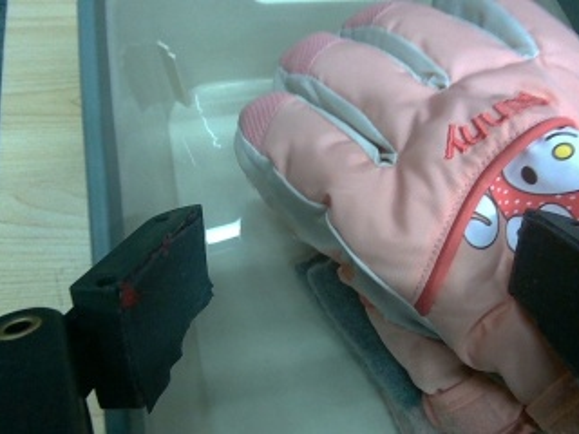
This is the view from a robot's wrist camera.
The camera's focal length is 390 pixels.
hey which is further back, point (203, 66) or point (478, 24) Point (203, 66)
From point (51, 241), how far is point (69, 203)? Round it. 2 cm
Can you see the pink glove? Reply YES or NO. YES
